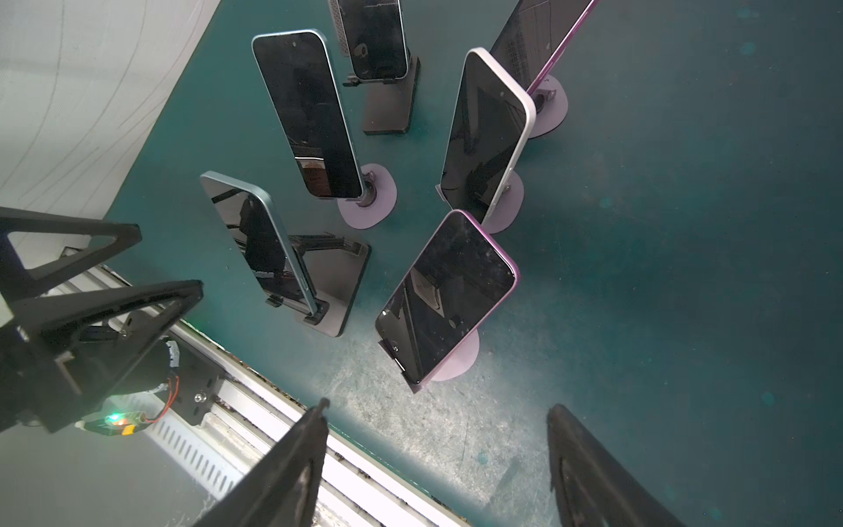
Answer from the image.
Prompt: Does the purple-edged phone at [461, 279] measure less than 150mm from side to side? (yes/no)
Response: yes

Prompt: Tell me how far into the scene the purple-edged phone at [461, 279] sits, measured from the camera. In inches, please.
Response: 8.7in

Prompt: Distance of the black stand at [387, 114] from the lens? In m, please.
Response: 0.405m

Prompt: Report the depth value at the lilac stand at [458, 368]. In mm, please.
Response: 319mm

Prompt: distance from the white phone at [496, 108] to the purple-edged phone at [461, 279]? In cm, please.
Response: 11.4cm

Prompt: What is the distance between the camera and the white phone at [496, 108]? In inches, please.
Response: 8.0in

